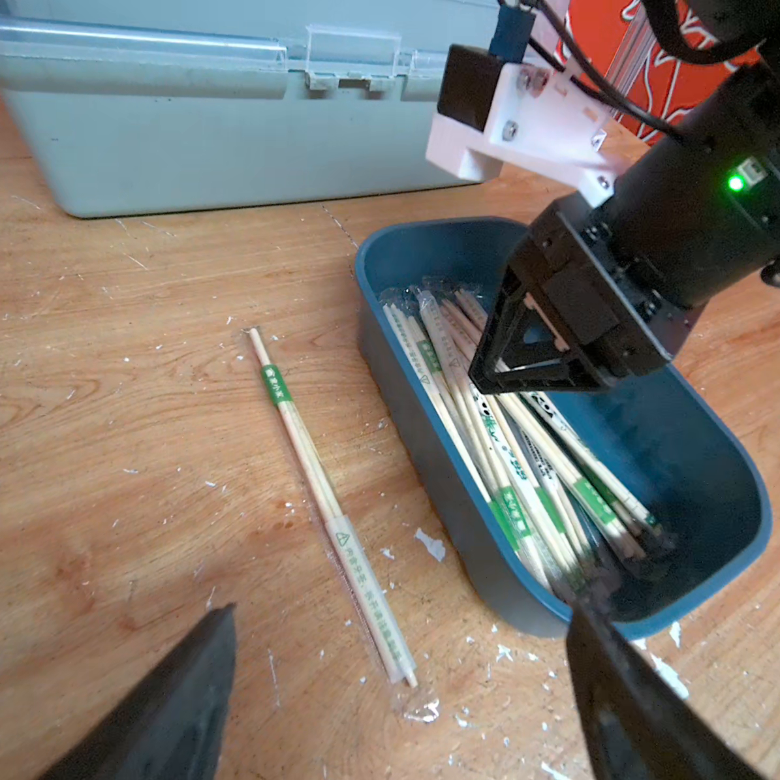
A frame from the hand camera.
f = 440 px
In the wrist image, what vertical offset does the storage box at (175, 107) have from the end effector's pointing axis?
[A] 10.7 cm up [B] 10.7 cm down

[A] 10.7 cm up

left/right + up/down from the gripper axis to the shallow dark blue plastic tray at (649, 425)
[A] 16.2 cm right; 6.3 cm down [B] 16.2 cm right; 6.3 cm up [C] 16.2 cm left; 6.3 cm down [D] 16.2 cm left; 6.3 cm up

[A] 16.2 cm right; 6.3 cm down

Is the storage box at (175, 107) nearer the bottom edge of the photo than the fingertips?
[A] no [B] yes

[A] no

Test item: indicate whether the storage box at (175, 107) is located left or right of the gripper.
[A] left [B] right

[A] left

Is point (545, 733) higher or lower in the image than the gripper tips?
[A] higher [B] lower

[B] lower

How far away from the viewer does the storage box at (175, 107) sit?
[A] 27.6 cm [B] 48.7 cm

[A] 27.6 cm

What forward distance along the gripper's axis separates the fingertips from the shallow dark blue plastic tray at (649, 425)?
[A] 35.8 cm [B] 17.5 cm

[B] 17.5 cm

